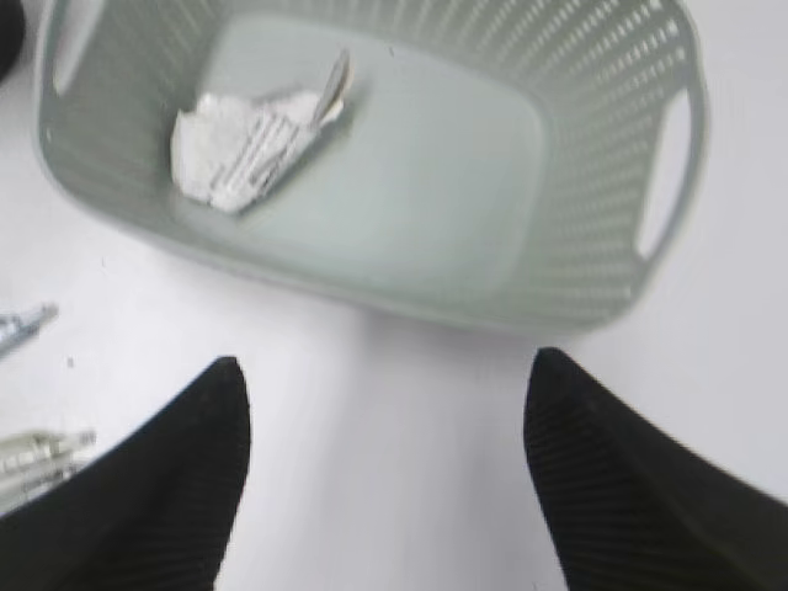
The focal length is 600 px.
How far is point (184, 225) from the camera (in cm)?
26.6
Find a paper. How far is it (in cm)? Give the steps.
Position in the image: (251, 137)
Endpoints: (172, 169), (339, 115)
Span in pixels = √((339 - 172)² + (169 - 115)²) = 176 px
Actual span ≈ 7.9 cm
Depth = focal length · actual span / span in pixels = 600 · 7.9 / 176 = 26.9 cm
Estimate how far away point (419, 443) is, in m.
0.28
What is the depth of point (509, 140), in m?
0.30
